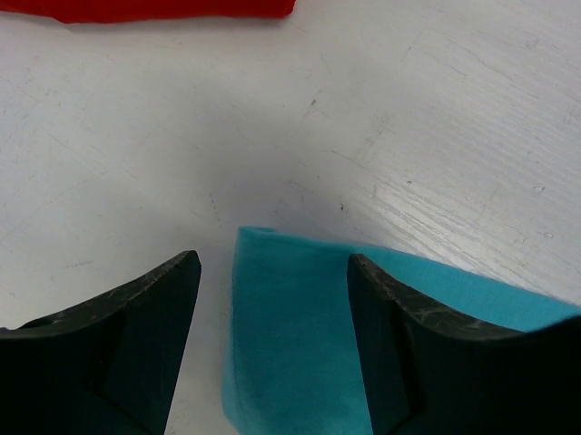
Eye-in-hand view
The surface at x=215, y=160 sits 6.6in from the camera.
The picture puts the surface at x=327, y=131 at a depth of 6.3in.
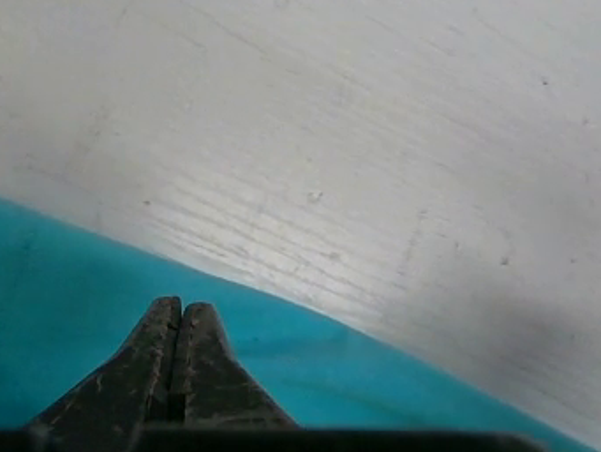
The surface at x=108, y=447 sits 2.8in from the camera.
The picture puts the surface at x=0, y=322 at a depth of 7.6in.
